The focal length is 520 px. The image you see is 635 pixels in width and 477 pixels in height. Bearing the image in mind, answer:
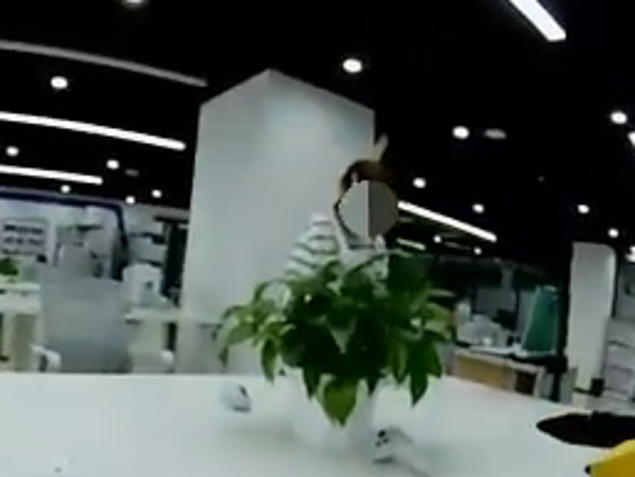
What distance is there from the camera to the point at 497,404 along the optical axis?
1447 mm

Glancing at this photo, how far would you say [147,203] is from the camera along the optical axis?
4995mm

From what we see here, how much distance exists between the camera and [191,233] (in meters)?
3.752

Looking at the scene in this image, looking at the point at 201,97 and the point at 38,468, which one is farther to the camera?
the point at 201,97

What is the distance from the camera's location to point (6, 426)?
0.640 meters

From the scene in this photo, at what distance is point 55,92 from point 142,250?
1703 millimetres

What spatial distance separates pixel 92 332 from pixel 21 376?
1.289 metres

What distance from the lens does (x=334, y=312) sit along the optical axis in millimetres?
780

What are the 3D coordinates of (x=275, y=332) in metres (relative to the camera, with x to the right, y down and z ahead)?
(-0.067, 0.153, 0.840)

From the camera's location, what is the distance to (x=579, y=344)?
4.885 metres

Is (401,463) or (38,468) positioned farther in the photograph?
(401,463)

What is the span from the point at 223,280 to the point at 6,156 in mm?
2855

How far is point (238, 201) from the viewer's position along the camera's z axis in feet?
11.047

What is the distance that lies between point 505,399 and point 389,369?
94.4 cm

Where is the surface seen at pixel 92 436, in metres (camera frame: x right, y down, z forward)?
(-0.327, 0.293, 0.679)

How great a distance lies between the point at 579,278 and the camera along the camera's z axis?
502.5cm

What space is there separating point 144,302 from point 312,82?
6.568 feet

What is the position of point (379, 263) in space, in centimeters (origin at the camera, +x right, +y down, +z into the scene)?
(10.3, 3.8, 86.2)

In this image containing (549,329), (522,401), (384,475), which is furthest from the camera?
(549,329)

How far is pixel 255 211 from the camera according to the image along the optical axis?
320.6 cm

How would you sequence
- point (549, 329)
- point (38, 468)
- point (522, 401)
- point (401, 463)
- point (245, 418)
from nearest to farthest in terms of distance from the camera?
point (38, 468) → point (401, 463) → point (245, 418) → point (522, 401) → point (549, 329)

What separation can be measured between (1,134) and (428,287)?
4855 millimetres

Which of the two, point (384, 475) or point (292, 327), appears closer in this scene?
point (384, 475)
